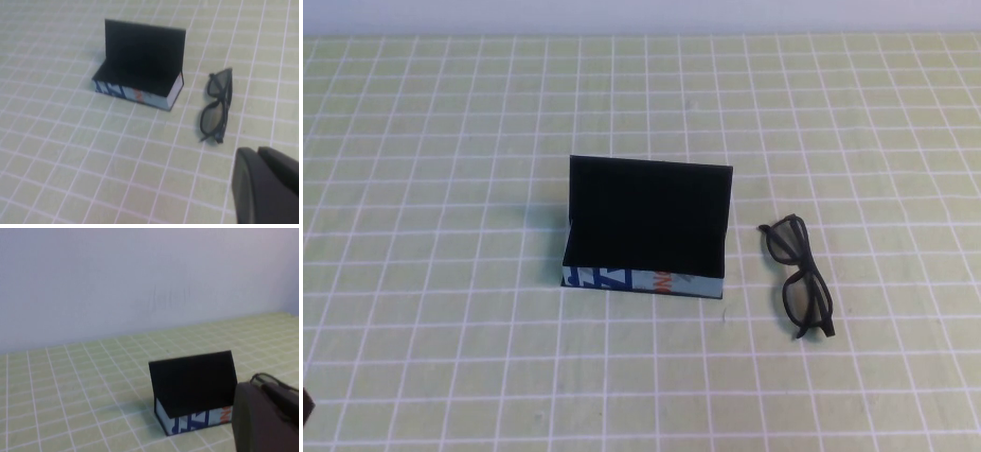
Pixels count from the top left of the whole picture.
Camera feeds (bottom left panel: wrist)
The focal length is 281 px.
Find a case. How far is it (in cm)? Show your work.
Position in the image: (194, 382)
Endpoints: (189, 355), (200, 428)
Apparent size = sqrt((200 - 189)^2 + (428 - 355)^2) = 74 px
Physical size ≈ 13.0 cm
Depth = focal length * physical size / apparent size = 281 * 13.0 / 74 = 49.4 cm
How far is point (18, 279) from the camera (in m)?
0.693
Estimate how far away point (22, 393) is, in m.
0.591
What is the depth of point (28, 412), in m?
0.533
